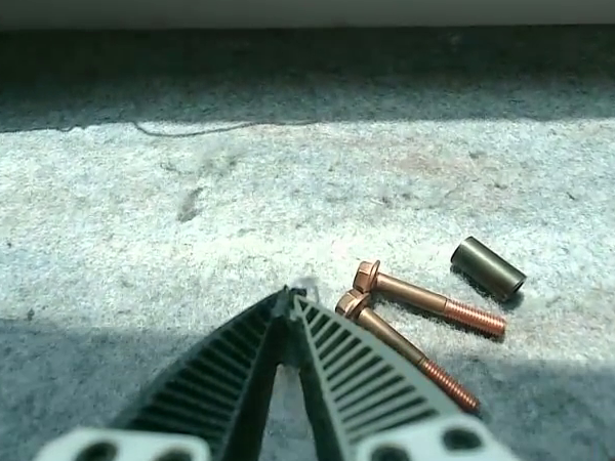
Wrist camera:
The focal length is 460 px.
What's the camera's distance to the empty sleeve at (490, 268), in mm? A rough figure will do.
The empty sleeve at (490, 268) sits about 229 millimetres away.

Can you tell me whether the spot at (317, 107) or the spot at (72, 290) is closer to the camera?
The spot at (72, 290), it seems.

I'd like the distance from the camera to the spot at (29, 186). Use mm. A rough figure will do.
The spot at (29, 186) sits about 293 millimetres away.

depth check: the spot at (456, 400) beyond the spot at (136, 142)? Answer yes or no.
no

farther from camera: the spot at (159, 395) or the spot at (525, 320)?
The spot at (525, 320), by depth.

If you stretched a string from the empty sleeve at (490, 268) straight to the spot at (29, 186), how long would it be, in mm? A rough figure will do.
Roughly 277 millimetres.

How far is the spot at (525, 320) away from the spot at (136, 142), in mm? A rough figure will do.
Looks like 263 millimetres.

